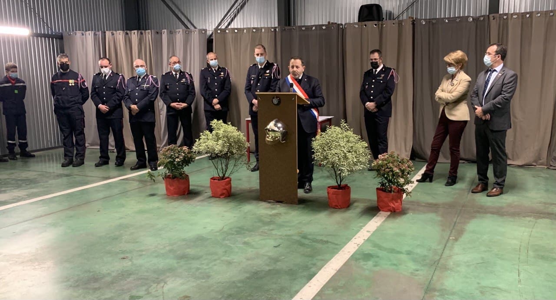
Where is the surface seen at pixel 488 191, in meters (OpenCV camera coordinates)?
(2.34, 0.46, 5.10)

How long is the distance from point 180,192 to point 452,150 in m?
3.17

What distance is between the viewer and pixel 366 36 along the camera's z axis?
23.0ft

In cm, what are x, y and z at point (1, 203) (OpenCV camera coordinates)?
(-304, 59, 504)

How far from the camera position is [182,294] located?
2.79 meters

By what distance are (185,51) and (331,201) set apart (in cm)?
471

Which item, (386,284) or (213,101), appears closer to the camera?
(386,284)

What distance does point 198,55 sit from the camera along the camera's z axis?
802 centimetres

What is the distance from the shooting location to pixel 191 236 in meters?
3.84

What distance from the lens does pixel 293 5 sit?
26.5 feet

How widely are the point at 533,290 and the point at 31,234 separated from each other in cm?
386

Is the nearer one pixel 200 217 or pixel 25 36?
pixel 200 217

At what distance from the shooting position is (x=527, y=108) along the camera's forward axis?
20.7 ft

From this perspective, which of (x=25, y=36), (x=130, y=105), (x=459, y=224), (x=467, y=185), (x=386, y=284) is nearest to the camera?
(x=386, y=284)

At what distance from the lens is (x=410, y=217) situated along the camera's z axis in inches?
167

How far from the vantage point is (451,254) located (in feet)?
11.0

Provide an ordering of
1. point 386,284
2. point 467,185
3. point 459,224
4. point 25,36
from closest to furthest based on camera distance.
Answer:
point 386,284
point 459,224
point 467,185
point 25,36

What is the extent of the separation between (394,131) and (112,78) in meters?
4.39

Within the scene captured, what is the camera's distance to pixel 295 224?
4.10m

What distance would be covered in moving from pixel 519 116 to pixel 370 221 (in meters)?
3.54

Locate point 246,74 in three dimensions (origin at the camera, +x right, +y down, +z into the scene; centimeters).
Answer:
(-49, -118, 717)

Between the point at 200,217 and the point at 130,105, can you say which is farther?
the point at 130,105

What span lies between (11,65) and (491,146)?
7356 mm
